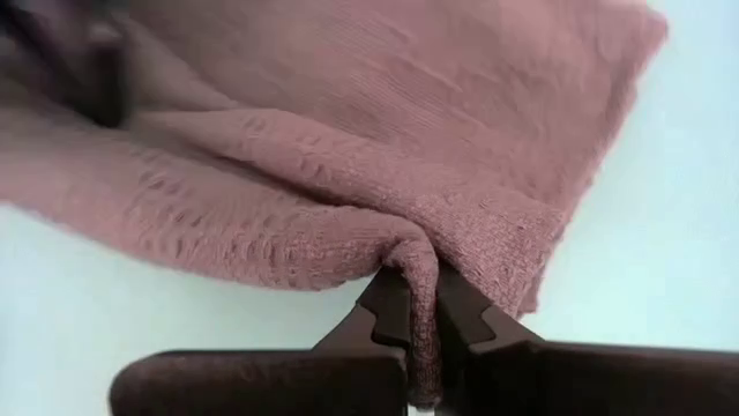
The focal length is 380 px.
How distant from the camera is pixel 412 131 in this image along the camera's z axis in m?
0.174

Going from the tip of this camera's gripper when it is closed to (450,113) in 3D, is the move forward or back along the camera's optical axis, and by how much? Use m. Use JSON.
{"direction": "forward", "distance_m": 0.069}

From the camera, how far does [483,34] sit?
18.0cm

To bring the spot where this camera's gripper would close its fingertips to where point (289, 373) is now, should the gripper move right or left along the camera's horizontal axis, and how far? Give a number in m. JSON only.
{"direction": "left", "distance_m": 0.018}

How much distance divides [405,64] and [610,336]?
18.7cm

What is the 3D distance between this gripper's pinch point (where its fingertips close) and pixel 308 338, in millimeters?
110

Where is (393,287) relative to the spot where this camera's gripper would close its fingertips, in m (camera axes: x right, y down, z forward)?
(-0.006, -0.001, -0.027)

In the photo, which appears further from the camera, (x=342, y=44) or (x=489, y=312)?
(x=342, y=44)

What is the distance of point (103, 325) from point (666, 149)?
32.7 centimetres

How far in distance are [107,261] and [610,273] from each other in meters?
0.274

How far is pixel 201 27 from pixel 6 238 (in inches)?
5.83

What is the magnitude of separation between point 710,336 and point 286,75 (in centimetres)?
27.3

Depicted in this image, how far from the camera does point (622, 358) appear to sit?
34 mm

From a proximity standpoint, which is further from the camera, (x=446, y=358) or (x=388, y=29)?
(x=388, y=29)

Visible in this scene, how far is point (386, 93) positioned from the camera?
175 mm

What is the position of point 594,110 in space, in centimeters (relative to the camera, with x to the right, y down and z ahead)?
(11.0, -4.9, 18.5)

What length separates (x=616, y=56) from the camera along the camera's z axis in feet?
0.613

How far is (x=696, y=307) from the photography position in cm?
21.3

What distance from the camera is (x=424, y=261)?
9.2cm

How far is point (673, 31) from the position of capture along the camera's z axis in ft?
0.726

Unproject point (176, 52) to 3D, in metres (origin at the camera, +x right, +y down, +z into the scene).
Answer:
(-0.090, -0.071, 0.169)

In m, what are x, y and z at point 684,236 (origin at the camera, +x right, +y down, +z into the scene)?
(0.181, 0.016, 0.216)

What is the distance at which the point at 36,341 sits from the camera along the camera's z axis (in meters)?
0.187

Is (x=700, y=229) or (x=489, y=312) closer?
(x=489, y=312)
